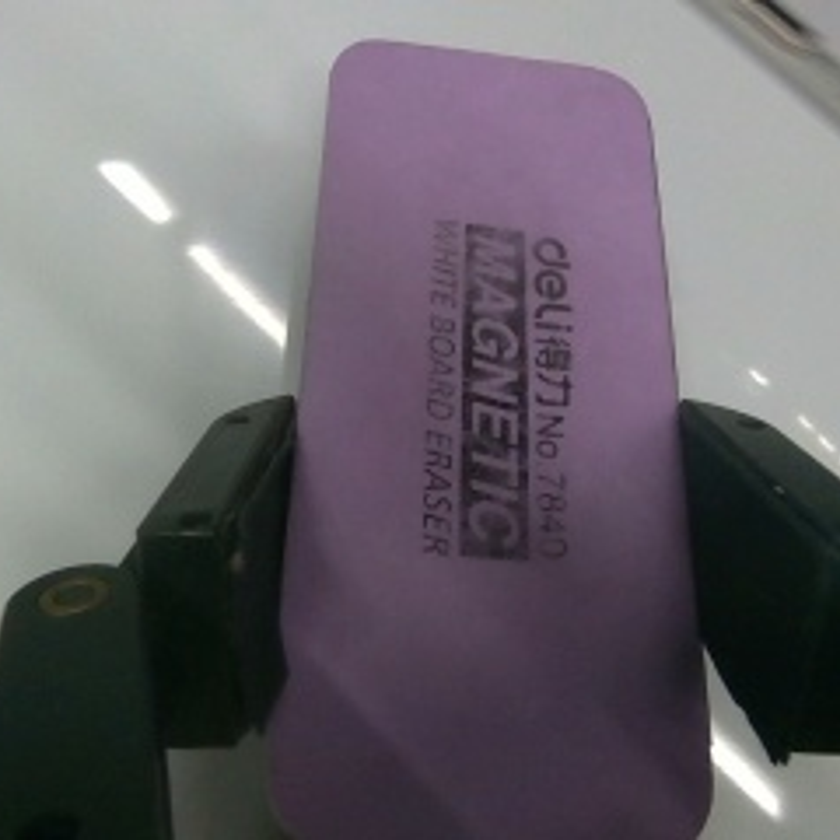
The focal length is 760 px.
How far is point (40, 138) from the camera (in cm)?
12.7
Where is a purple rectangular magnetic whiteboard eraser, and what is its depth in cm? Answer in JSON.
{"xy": [488, 715], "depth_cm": 7.6}
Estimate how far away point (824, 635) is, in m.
0.066
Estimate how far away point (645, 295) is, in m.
0.091
